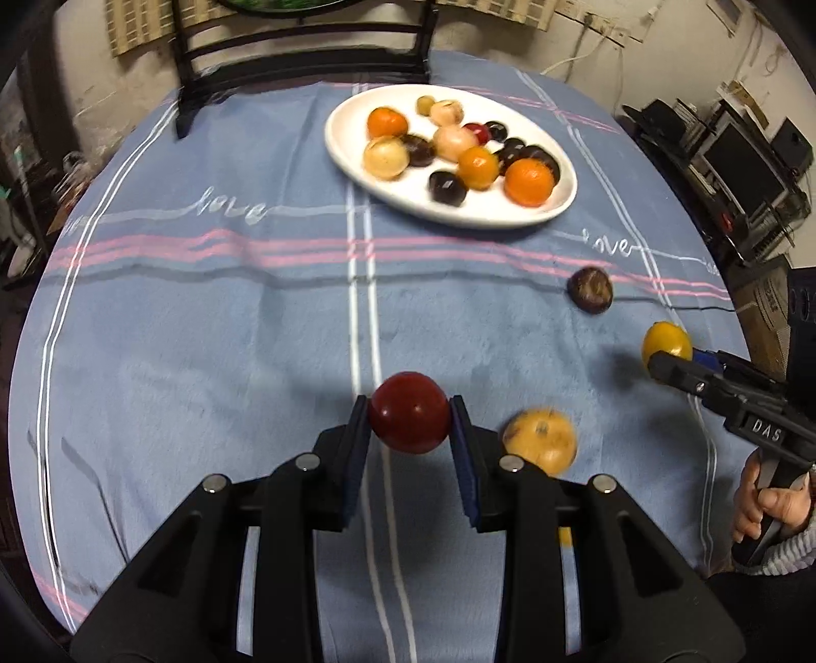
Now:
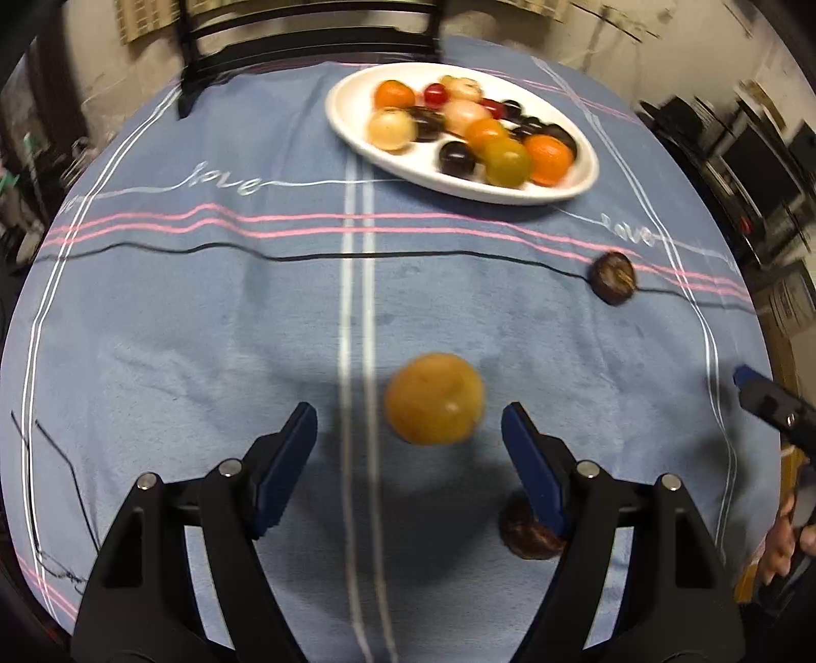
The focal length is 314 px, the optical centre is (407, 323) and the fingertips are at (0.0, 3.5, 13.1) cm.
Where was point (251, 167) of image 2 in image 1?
[256, 191]
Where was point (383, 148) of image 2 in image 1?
[379, 176]
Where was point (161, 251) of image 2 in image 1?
[175, 274]
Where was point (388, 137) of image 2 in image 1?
[383, 167]
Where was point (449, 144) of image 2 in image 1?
[439, 173]
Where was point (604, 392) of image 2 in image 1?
[584, 392]
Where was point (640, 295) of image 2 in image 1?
[617, 304]
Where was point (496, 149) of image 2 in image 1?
[482, 176]
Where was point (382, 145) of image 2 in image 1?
[378, 173]
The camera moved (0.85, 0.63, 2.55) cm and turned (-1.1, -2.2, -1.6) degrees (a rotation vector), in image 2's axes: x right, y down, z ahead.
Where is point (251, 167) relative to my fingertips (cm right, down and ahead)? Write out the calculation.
Match in image 1: (256, 191)
Lens distortion: too large to triangulate
Depth by eye ≈ 21.4 cm
Right of the camera ≈ -13.0 cm
Down from the camera ≈ -13.0 cm
From the fingertips = (right, down, depth) - fingertips = (-13.0, -13.0, 21.4) - (0.0, 3.5, 13.1) = (-13.0, -16.5, 8.3) cm
If I closed now, would that point be between the fingertips? no
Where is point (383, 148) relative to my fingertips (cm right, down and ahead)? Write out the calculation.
Match in image 1: (379, 176)
Lens distortion: too large to triangulate
Depth by eye ≈ 21.8 cm
Right of the camera ≈ -1.9 cm
Down from the camera ≈ -13.7 cm
From the fingertips = (right, down, depth) - fingertips = (-1.9, -13.7, 21.8) - (0.0, 3.5, 13.1) = (-1.9, -17.2, 8.7) cm
If I closed now, would that point be between the fingertips? no
